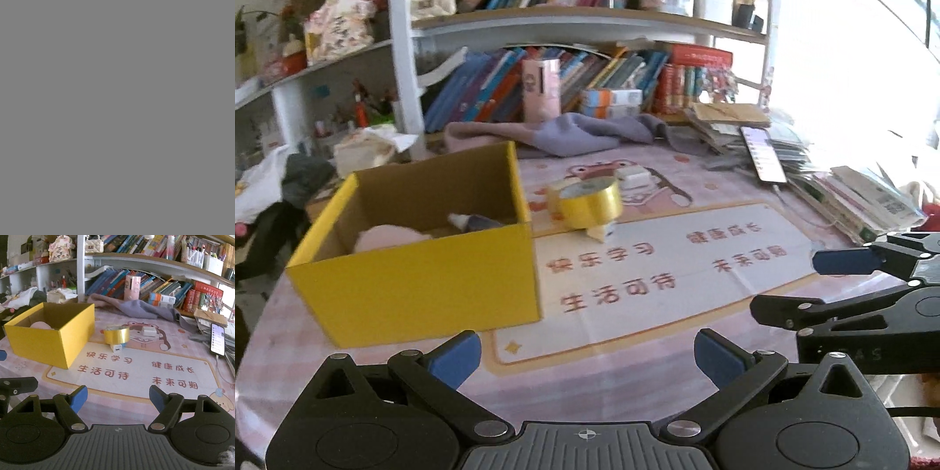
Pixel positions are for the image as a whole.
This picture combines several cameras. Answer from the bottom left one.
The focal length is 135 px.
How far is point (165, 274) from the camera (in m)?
0.752
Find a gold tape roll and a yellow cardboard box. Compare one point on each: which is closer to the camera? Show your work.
Gold tape roll: at (116, 335), depth ≈ 39.4 cm
Yellow cardboard box: at (49, 342), depth ≈ 29.4 cm
Compare the depths: 29.4 < 39.4
Closer: yellow cardboard box
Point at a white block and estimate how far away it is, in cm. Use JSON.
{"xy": [148, 330], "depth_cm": 49.7}
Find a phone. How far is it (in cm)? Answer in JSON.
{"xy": [217, 338], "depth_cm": 44.9}
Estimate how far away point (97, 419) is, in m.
0.246
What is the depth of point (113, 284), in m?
0.735
